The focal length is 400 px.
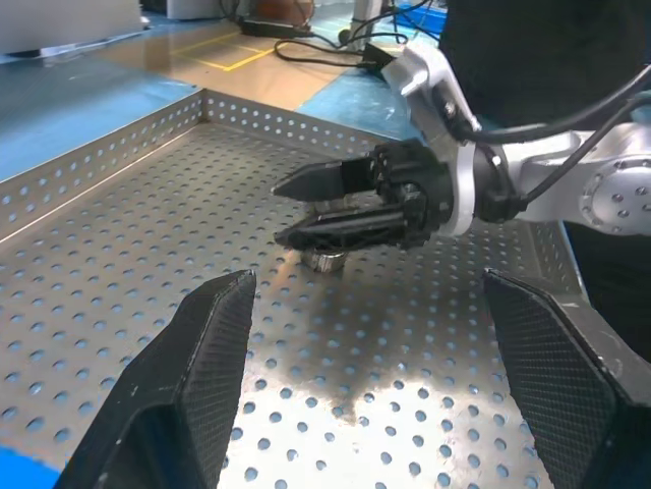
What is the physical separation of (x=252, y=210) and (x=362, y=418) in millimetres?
203

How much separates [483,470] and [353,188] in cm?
18.4

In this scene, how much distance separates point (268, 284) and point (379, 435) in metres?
0.123

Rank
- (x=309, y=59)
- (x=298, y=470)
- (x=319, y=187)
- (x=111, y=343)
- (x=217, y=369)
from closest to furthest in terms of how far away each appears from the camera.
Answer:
(x=217, y=369) → (x=298, y=470) → (x=111, y=343) → (x=319, y=187) → (x=309, y=59)

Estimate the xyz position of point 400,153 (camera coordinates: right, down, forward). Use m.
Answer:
(0.045, -0.059, 0.248)

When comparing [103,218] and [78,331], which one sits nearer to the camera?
[78,331]

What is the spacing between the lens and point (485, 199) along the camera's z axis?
0.797 ft

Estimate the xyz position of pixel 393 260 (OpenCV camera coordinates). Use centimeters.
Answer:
(5.2, 1.0, 31.9)

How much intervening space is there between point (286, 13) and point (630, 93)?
3.102 ft

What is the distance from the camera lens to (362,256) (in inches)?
12.52

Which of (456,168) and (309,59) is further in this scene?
(309,59)

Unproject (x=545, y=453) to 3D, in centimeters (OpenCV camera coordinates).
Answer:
(4.2, 3.9, 7.6)

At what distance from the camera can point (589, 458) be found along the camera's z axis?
6.4 cm

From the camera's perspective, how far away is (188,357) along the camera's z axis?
2.45 inches

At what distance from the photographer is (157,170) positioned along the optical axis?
376 mm

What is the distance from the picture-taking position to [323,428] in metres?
0.202

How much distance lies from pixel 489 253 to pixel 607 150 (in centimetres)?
13.3

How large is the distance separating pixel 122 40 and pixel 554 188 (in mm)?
753

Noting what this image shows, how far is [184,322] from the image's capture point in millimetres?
70

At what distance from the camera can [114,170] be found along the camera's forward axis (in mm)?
360

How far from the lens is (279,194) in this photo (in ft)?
0.924

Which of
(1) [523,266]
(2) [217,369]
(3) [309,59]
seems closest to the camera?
(2) [217,369]

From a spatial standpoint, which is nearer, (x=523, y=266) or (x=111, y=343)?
(x=111, y=343)
